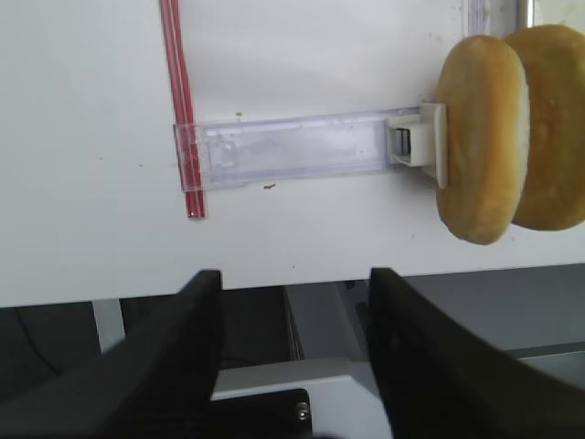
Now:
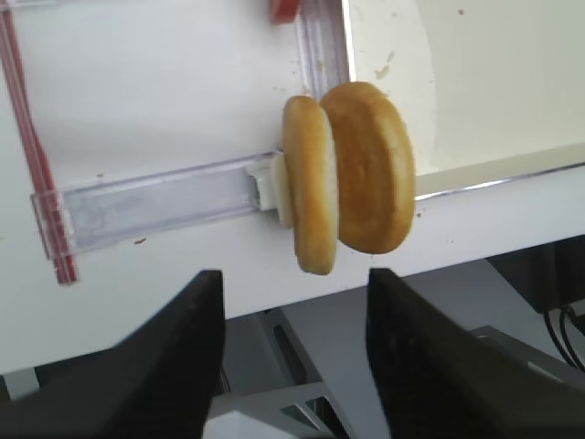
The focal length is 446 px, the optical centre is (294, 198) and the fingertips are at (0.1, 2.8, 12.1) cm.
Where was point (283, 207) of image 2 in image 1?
[441, 163]
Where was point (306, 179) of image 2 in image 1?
[492, 128]
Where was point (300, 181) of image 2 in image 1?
[478, 131]
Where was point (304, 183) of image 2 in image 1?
[487, 132]
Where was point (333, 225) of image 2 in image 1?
[519, 184]
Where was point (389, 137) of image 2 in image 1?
out of view
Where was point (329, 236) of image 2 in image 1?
[512, 196]
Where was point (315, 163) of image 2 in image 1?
[507, 109]
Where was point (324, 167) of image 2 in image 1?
[518, 115]
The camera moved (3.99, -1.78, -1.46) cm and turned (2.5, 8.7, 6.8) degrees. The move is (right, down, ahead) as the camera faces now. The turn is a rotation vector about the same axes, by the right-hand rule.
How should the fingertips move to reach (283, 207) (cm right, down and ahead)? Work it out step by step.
Match in image 1: (441, 163)
Lens distortion: small
Corrected for the turn = (441, 163) rotated by (-2.5, -8.7, -6.8) degrees = (365, 171)
Disparity in x = 365 - 283 = 82 px
Pixels from centre = 365 - 294 = 71 px
Depth = (focal length * move right - pixels from centre * move ahead) / disparity = (446 * 3.99 - 71 * (-1.46)) / 82 = (1779.54 - (-103.66)) / 82 = 1883.2 / 82 = 23.0 cm
Right of the camera = (x - centre x) * depth / focal length = (283 - 294) * 23.0 / 446 = -0.6 cm
Down from the camera = (y - centre y) * depth / focal length = (207 - 198) * 23.0 / 446 = 0.5 cm
From the fingertips = (right, down, depth) - fingertips = (-0.6, 0.5, 23.0) - (0.1, 2.8, 12.1) = (-0.7, -2.3, 10.9) cm
Between the fingers? no
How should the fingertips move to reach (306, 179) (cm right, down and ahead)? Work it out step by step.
Match in image 1: (492, 128)
Lens distortion: small
Corrected for the turn = (492, 128) rotated by (-2.5, -8.7, -6.8) degrees = (407, 133)
Disparity in x = 407 - 306 = 101 px
Pixels from centre = 407 - 294 = 113 px
Depth = (focal length * move right - pixels from centre * move ahead) / disparity = (446 * 3.99 - 113 * (-1.46)) / 101 = (1779.54 - (-164.98)) / 101 = 1944.52 / 101 = 19.3 cm
Right of the camera = (x - centre x) * depth / focal length = (306 - 294) * 19.3 / 446 = 0.5 cm
Down from the camera = (y - centre y) * depth / focal length = (179 - 198) * 19.3 / 446 = -0.8 cm
From the fingertips = (right, down, depth) - fingertips = (0.5, -0.8, 19.3) - (0.1, 2.8, 12.1) = (0.4, -3.6, 7.2) cm
Between the fingers? no
